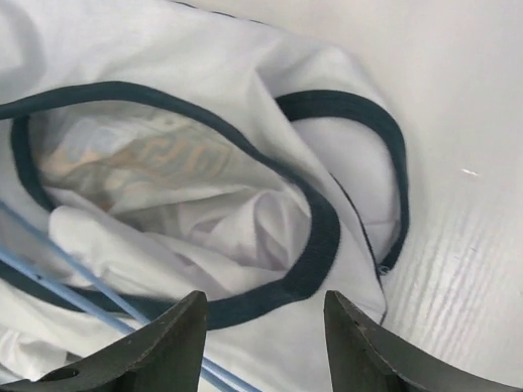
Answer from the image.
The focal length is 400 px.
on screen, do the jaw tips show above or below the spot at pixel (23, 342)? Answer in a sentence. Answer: In the photo, the jaw tips are above the spot at pixel (23, 342).
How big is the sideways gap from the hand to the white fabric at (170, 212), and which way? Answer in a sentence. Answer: The sideways correction needed to align the end effector with the white fabric at (170, 212) is 6.4cm to the left.
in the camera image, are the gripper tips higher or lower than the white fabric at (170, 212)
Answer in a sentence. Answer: In the camera image, the gripper tips appear lower than the white fabric at (170, 212).
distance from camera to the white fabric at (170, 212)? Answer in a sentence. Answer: The range from the camera to the white fabric at (170, 212) is 25.6cm.
